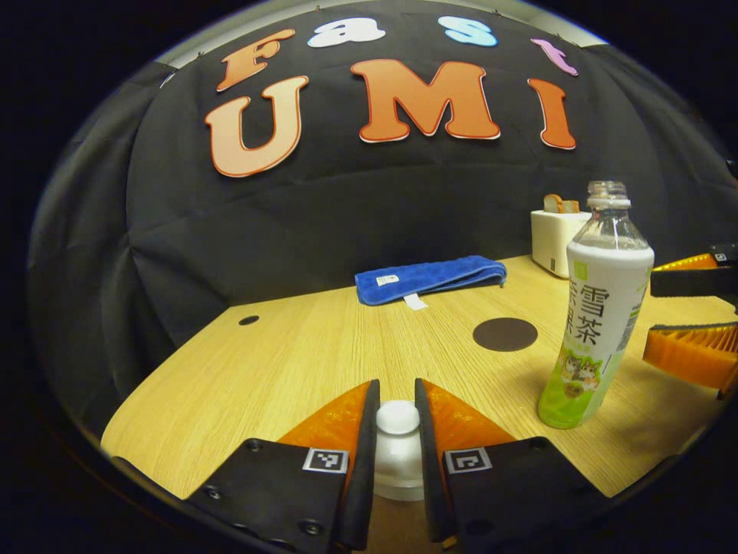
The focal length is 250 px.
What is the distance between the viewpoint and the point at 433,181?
22.57 inches

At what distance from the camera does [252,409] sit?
25.4 centimetres

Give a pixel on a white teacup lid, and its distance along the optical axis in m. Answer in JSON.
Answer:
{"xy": [400, 465], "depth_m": 0.077}

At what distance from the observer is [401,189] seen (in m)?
0.599

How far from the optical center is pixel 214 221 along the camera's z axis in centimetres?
59.4

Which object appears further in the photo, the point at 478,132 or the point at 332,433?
the point at 478,132

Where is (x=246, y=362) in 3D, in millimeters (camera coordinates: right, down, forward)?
(-225, 171, 380)

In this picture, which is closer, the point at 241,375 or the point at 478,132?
the point at 241,375

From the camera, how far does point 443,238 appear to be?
63.9 cm

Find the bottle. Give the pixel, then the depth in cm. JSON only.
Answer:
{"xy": [603, 308], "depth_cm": 9.5}

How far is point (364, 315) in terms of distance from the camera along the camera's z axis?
52.5 centimetres

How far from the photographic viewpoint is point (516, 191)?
56.4 cm

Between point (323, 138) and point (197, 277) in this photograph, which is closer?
point (323, 138)

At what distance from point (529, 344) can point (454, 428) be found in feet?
0.867

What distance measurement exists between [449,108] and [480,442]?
72.3 cm

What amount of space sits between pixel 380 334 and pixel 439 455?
0.355 m

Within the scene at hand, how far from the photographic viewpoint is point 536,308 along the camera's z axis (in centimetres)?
36.8

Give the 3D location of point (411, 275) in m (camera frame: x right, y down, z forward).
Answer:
(0.109, -0.004, 0.622)

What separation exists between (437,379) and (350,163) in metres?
0.582
